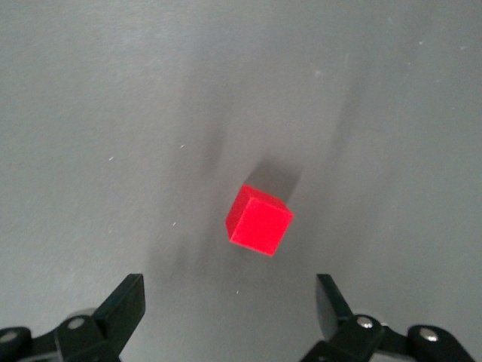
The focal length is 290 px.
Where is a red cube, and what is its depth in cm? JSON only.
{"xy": [260, 221], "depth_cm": 20.3}
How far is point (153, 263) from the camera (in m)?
0.236
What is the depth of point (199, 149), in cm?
22.2
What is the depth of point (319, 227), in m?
0.253
